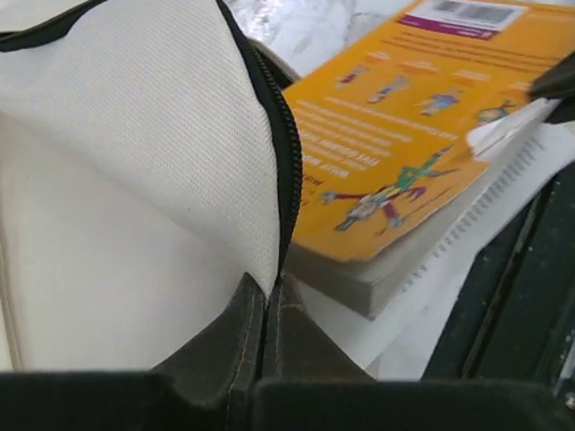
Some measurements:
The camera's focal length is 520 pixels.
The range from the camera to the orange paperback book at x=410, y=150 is 0.206 metres.
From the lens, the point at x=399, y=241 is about 0.171 metres away.
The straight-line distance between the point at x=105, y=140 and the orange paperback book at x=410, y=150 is 0.115 metres.
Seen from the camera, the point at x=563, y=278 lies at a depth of 0.384 metres.
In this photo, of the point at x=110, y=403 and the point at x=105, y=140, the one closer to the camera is the point at x=110, y=403.
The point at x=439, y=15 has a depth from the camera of 0.290 metres.
